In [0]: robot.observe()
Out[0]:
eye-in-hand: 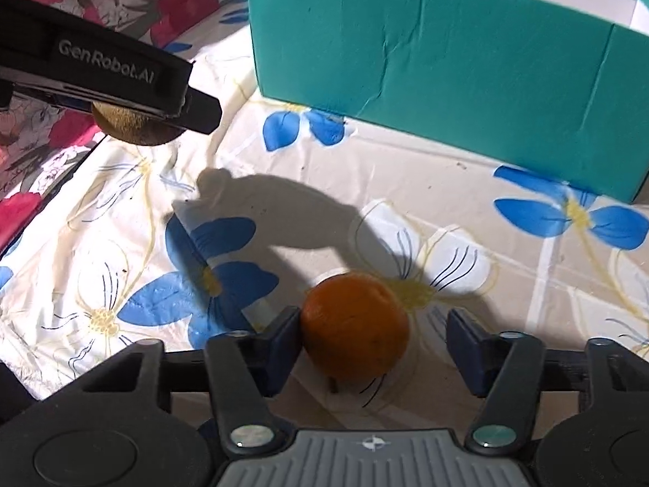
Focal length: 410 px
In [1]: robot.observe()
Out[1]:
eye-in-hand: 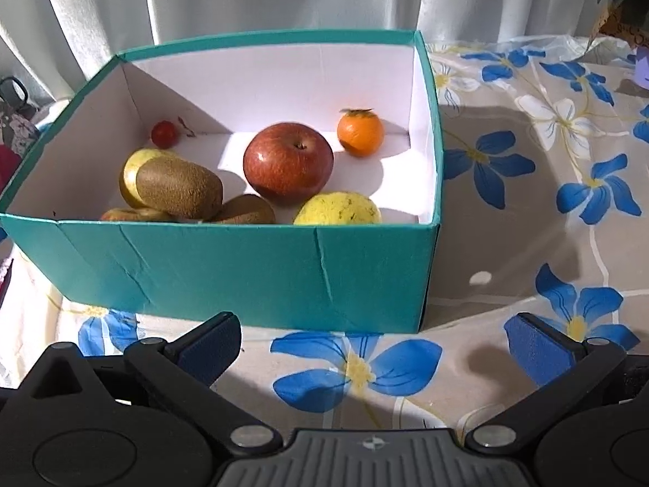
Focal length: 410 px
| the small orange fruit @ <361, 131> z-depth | 35 cm |
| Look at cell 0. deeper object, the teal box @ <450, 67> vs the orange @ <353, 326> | the teal box |
